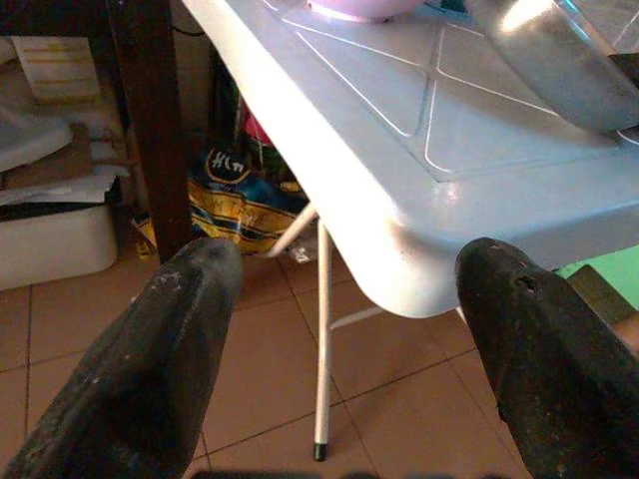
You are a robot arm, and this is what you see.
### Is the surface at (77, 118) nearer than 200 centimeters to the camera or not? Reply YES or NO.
YES.

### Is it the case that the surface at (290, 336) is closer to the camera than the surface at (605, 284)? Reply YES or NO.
YES.

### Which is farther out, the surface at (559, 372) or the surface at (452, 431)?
The surface at (452, 431).

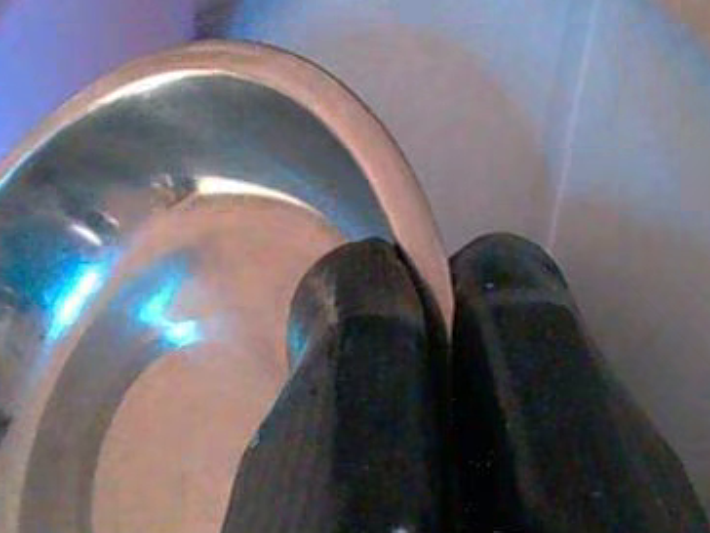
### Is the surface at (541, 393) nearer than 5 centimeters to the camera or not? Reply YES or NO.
NO.

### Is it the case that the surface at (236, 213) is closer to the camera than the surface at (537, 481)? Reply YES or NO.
NO.

